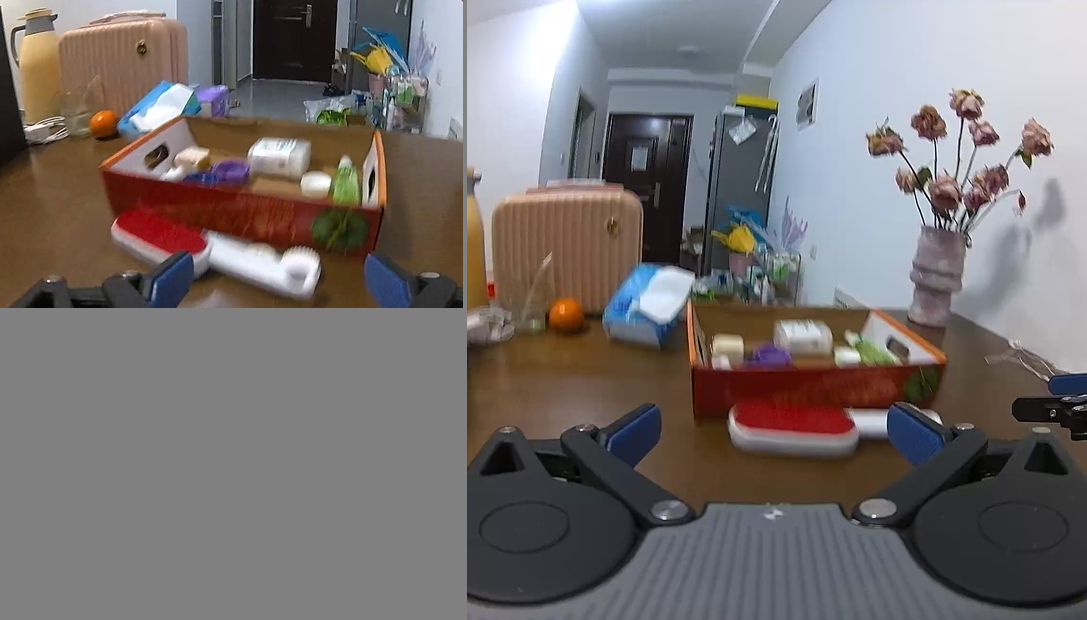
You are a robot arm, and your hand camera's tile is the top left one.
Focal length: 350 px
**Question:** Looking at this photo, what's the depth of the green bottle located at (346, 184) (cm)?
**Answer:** Roughly 46 centimetres from the viewpoint.

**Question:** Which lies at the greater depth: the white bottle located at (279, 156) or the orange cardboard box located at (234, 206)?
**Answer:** The white bottle lies farther out.

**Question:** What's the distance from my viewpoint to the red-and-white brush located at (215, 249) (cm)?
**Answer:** I'd say 33 centimetres.

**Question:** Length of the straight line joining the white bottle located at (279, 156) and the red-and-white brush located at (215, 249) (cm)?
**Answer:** It's about 21 centimetres.

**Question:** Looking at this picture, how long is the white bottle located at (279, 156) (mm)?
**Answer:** Around 91 millimetres long.

